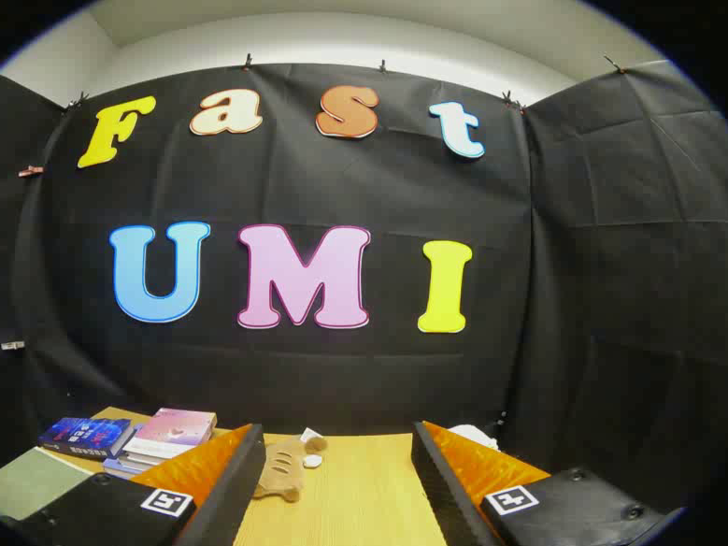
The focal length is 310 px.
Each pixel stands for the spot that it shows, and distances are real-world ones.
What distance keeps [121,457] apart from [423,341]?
2.847ft

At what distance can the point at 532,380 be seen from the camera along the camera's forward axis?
2.903ft

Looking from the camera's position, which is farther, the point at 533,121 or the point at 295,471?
the point at 533,121

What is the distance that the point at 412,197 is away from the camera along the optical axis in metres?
0.89

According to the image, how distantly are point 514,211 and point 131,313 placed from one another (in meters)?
1.29

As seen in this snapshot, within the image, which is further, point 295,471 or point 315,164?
point 315,164

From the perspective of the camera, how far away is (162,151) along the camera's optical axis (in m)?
0.73

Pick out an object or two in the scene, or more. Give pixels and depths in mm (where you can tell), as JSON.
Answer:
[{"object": "tan plush toy", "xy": [287, 468], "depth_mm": 462}, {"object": "green mat", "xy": [30, 482]}, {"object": "wooden table", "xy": [346, 506], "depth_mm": 406}]

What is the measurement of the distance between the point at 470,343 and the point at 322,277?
20.52 inches

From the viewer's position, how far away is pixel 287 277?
807mm

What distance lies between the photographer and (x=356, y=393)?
829 mm

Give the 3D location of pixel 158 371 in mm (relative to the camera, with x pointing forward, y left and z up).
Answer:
(716, 609, -321)

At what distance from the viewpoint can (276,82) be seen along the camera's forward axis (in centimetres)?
80.7

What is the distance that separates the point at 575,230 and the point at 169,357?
132.7 centimetres

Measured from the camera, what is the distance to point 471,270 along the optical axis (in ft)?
3.02

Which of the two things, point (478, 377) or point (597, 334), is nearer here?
point (597, 334)

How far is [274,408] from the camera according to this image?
2.554 feet

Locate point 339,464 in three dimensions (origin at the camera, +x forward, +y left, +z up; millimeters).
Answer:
(566, 48, -494)
